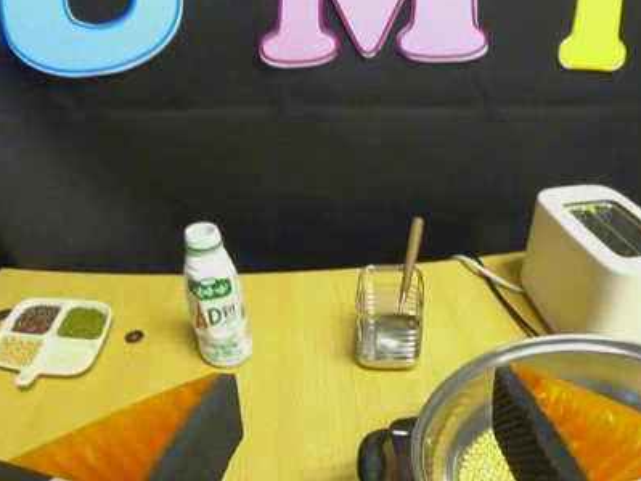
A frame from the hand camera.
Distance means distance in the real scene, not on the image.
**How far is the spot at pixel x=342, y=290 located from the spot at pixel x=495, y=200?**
Around 35 centimeters.

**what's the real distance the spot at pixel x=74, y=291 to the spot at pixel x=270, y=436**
Around 42 centimeters.

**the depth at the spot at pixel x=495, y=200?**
Around 88 centimeters.

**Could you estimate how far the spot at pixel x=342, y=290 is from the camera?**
Around 74 centimeters.

